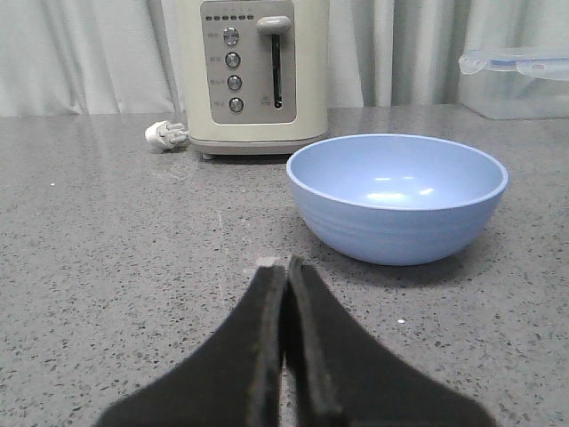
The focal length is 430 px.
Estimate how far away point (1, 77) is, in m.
0.67
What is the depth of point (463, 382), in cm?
19.1
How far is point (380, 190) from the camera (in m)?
0.34
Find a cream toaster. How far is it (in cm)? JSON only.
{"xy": [253, 75], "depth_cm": 40.8}
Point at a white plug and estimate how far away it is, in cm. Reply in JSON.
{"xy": [164, 135], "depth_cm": 48.6}
